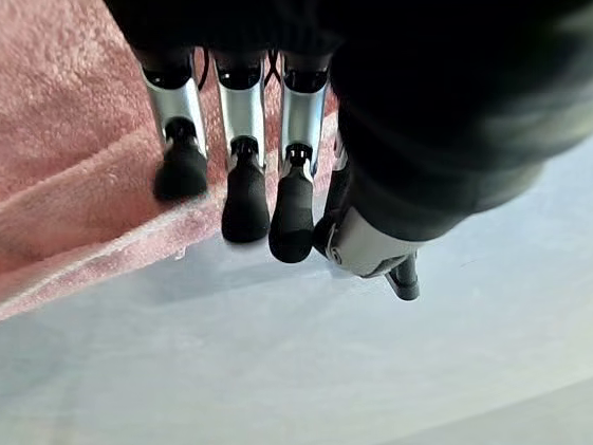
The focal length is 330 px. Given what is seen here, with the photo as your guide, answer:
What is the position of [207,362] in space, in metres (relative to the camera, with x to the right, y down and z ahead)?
(-0.110, 0.172, 0.403)

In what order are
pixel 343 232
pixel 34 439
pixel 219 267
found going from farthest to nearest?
pixel 34 439
pixel 219 267
pixel 343 232

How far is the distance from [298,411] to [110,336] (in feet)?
1.155

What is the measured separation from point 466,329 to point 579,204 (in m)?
0.224

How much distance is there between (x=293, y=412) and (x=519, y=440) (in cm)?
54.6

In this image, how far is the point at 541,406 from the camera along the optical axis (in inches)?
27.51

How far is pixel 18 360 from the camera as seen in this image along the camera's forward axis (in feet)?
1.091

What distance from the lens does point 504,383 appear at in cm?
67.8

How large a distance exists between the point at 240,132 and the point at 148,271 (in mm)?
207

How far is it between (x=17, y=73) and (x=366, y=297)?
1.164 ft

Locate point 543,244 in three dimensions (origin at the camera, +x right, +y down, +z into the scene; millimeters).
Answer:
(290, 26, 398)

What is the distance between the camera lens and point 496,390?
69.6cm

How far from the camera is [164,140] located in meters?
0.165

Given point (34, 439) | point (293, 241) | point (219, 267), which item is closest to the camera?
point (293, 241)

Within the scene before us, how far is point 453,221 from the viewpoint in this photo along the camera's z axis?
0.083 meters

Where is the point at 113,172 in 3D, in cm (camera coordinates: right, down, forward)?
(-10.2, -2.8, 18.3)

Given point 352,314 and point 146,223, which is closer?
point 146,223

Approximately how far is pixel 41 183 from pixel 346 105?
18.5 centimetres

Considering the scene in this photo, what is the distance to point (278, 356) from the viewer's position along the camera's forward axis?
0.430m

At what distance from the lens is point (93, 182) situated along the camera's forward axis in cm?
18.3

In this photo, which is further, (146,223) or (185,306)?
(185,306)

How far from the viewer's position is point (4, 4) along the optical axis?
0.131 meters

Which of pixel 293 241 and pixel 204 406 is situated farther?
pixel 204 406
